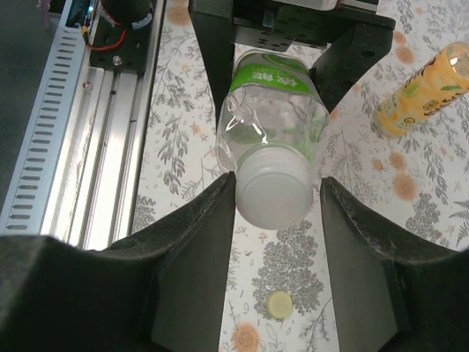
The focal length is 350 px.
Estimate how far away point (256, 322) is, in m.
0.397
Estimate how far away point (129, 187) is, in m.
0.417
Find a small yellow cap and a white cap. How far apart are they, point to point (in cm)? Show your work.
Small yellow cap: pixel (280, 306), depth ≈ 41.1 cm
White cap: pixel (275, 186), depth ≈ 14.0 cm
Offset across the image ≈ 18.0 cm
Depth offset = 41.1 − 14.0 = 27.1 cm
Straight-line distance = √(offset across the image² + depth offset²) = √(18.0² + 27.1²) = 32.5 cm
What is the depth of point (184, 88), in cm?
49.0
